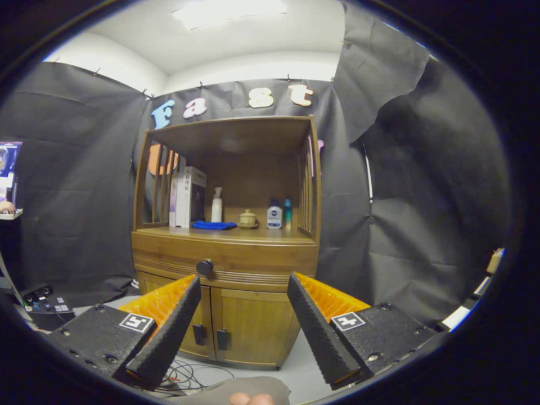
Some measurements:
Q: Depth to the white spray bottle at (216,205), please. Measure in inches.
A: I'd estimate 30.1 in.
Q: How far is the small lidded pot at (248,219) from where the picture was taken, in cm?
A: Roughly 72.7 cm.
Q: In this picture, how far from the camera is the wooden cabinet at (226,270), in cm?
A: It's about 43.0 cm away.
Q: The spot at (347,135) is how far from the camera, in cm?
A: It's about 109.9 cm away.
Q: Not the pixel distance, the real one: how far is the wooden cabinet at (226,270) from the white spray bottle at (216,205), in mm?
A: About 405 mm, straight-line.
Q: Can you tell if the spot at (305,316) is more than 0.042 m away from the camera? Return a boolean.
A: true
